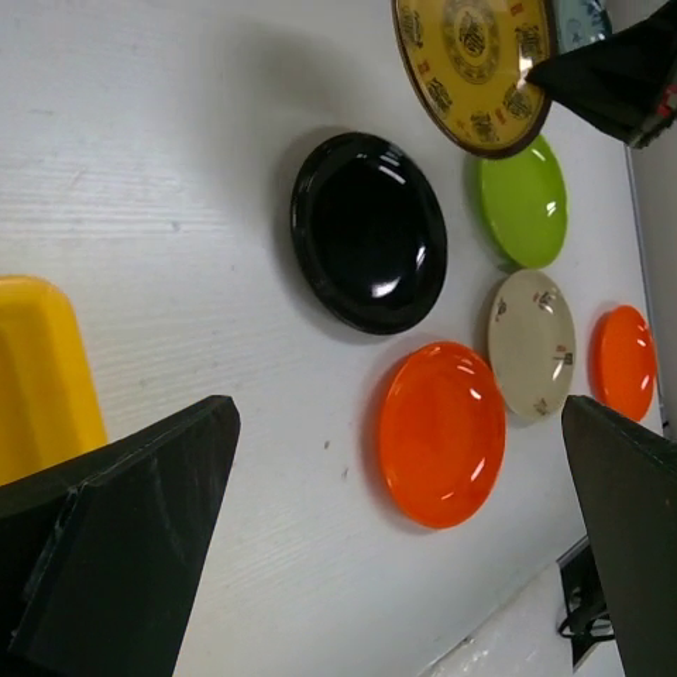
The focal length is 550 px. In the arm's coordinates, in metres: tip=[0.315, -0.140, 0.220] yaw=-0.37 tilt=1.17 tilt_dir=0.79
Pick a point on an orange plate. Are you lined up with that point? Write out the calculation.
Orange plate: pixel (440, 436)
Spot straight below the gripper: (142, 409)
Gap right in the picture ≈ 0.236 m
Gap up in the picture ≈ -0.023 m
Picture right, in the arm's axes = (cos(yaw), sin(yaw)) = (cos(-0.37), sin(-0.37)) = (0.932, -0.362)
Picture up, in the arm's axes = (-sin(yaw), cos(yaw)) = (0.362, 0.932)
Move = gap right · picture right + gap up · picture up = 0.236 · (0.932, -0.362) + (-0.023) · (0.362, 0.932) = (0.212, -0.107) m
New position = tip + move = (0.315, -0.140) + (0.212, -0.107) = (0.527, -0.247) m
Distance to move = √(0.212² + (-0.107)²) = 0.237 m
Lined up (within 0.02 m)? 0.237 ≥ 0.02, so no
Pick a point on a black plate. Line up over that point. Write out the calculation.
Black plate: pixel (368, 229)
Spot straight below the gripper: (142, 409)
Gap right in the picture ≈ 0.150 m
Gap up in the picture ≈ 0.133 m
Picture right, in the arm's axes = (cos(yaw), sin(yaw)) = (cos(-0.37), sin(-0.37)) = (0.932, -0.362)
Picture up, in the arm's axes = (-sin(yaw), cos(yaw)) = (0.362, 0.932)
Move = gap right · picture right + gap up · picture up = 0.150 · (0.932, -0.362) + 0.133 · (0.362, 0.932) = (0.188, 0.070) m
New position = tip + move = (0.315, -0.140) + (0.188, 0.070) = (0.503, -0.070) m
Distance to move = √(0.188² + 0.070²) = 0.201 m
Lined up before moving (within 0.02 m)? 0.201 ≥ 0.02, so no
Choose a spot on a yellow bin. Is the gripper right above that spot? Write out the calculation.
Yellow bin: pixel (30, 401)
Spot straight below the gripper: (142, 409)
Gap right in the picture ≈ -0.053 m
Gap up in the picture ≈ 0.003 m
Picture right, in the arm's axes = (cos(yaw), sin(yaw)) = (cos(-0.37), sin(-0.37)) = (0.932, -0.362)
Picture up, in the arm's axes = (-sin(yaw), cos(yaw)) = (0.362, 0.932)
Move = gap right · picture right + gap up · picture up = -0.053 · (0.932, -0.362) + 0.003 · (0.362, 0.932) = (-0.048, 0.022) m
New position = tip + move = (0.315, -0.140) + (-0.048, 0.022) = (0.267, -0.118) m
Distance to move = √((-0.048)² + 0.022²) = 0.053 m
Lined up (within 0.02 m)? 0.053 ≥ 0.02, so no
